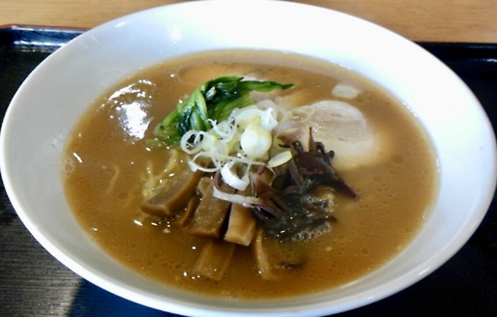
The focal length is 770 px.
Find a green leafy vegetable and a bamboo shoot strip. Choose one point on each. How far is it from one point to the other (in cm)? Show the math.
Green leafy vegetable: at (209, 106), depth ≈ 35.6 cm
Bamboo shoot strip: at (173, 195), depth ≈ 32.6 cm
Difference across the image ≈ 4.2 cm
Depth difference = 35.6 − 32.6 = 3.0 cm
Distance = √(difference across the image² + depth difference²) = √(4.2² + 3.0²) = 5.2 cm
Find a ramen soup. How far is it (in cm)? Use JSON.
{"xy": [255, 182], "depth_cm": 31.6}
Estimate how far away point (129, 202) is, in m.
0.33
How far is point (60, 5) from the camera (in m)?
0.47
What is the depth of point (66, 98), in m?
0.36
